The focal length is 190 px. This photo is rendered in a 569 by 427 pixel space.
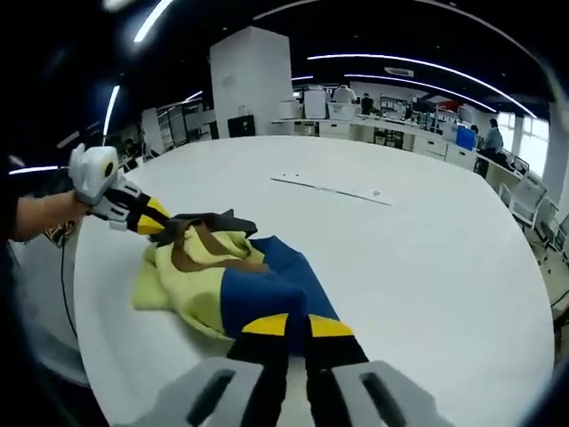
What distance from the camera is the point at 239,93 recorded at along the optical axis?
2.27 m

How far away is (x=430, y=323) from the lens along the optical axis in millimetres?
141

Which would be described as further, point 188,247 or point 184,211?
point 184,211

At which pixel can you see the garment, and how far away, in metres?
(231,276), 0.131 metres

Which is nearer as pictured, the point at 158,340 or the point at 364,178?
the point at 158,340

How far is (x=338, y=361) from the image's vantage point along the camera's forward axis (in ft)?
0.20

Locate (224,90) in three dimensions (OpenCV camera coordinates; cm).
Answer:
(-113.9, -226.5, 230.3)

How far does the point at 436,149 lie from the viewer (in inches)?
57.41

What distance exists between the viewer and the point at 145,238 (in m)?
0.30

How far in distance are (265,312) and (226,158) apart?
74.5 centimetres

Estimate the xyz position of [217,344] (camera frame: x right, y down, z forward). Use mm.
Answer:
(-75, 113, 146)

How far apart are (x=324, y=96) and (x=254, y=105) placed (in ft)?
3.71

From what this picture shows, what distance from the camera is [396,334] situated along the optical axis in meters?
0.14

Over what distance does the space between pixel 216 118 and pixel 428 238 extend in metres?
3.50

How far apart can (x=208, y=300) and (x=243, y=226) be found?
0.384ft

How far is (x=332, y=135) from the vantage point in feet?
6.67

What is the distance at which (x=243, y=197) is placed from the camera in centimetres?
39.2

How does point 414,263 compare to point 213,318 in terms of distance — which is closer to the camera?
point 213,318
